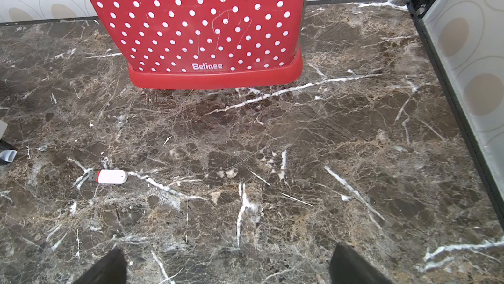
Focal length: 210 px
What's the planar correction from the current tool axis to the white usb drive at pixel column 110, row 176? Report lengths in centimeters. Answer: Left: 17.1 centimeters, down: 9.4 centimeters.
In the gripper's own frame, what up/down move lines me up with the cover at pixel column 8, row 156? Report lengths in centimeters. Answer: Down: 8.9 centimeters.
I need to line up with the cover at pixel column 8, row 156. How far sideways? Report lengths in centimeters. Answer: Left: 35.4 centimeters.
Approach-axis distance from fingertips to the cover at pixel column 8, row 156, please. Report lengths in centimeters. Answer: ~22.3 centimeters.
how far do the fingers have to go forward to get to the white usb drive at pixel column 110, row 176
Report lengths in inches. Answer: ~7.2 inches.
